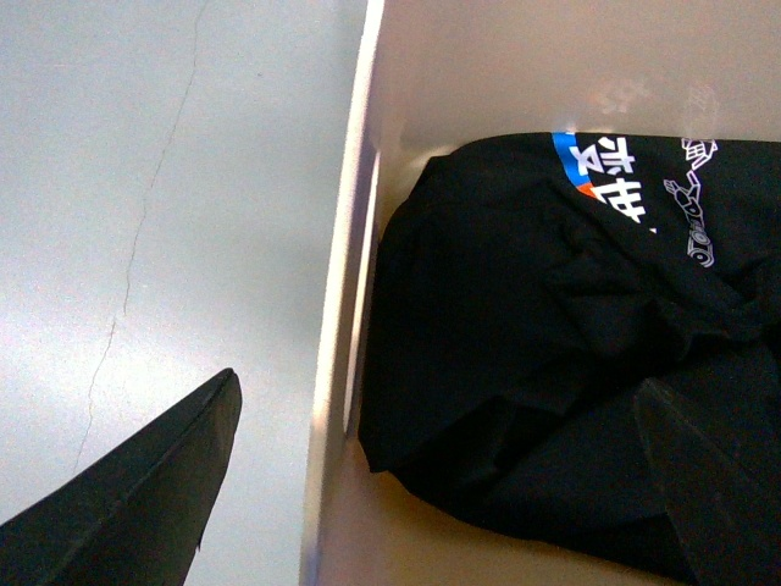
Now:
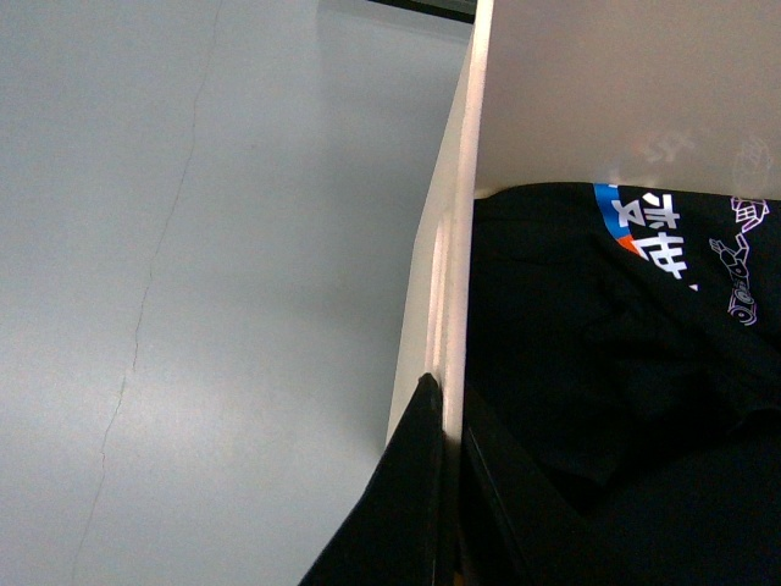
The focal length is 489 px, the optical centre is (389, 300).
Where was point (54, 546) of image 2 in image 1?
[37, 494]
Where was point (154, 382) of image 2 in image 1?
[146, 325]
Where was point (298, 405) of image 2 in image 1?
[300, 353]
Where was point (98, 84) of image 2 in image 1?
out of view
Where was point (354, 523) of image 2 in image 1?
on the gripper
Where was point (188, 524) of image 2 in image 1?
hidden
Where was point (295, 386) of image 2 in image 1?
[298, 333]
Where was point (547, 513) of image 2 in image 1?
on the gripper
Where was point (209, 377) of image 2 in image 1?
[205, 321]
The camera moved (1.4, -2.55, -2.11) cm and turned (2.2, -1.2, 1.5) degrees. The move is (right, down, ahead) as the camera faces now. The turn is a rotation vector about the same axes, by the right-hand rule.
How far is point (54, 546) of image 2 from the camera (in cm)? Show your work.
Match in image 1: (37, 494)
Lens distortion: small
Corrected for the turn = (37, 494) rotated by (-2.2, 1.2, -1.5) degrees = (52, 522)
Shift in y = 522 - 546 = -24 px
Pixels from centre = 522 - 300 = 222 px
Depth = (focal length * move down - pixels from centre * move ahead) / shift = (489 * (-2.55) - 222 * (-2.11)) / (-24) = (-1246.95 - (-468.42)) / (-24) = -778.53 / (-24) = 32.4 cm
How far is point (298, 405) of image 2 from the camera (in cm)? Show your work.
Match in image 1: (300, 353)
Lens distortion: small
Corrected for the turn = (300, 353) rotated by (-2.2, 1.2, -1.5) degrees = (312, 374)
Shift in y = 374 - 405 = -31 px
Pixels from centre = 374 - 300 = 74 px
Depth = (focal length * move down - pixels from centre * move ahead) / shift = (489 * (-2.55) - 74 * (-2.11)) / (-31) = (-1246.95 - (-156.14)) / (-31) = -1090.81 / (-31) = 35.2 cm
